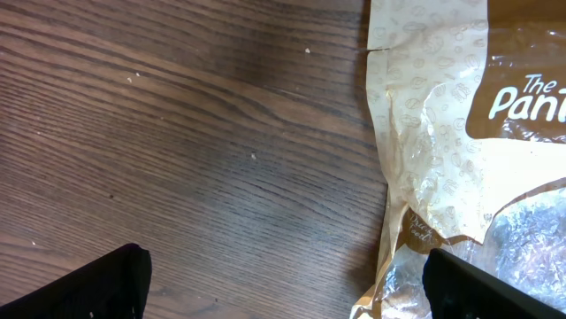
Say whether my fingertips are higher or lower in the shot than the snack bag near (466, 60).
The fingertips are lower in the shot.

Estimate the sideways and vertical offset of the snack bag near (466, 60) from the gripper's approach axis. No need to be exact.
Shift 71 mm right and 58 mm up.

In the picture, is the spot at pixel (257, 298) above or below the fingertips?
The spot at pixel (257, 298) appears below the fingertips in the picture.

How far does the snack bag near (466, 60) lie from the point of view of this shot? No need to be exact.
109 mm or so.

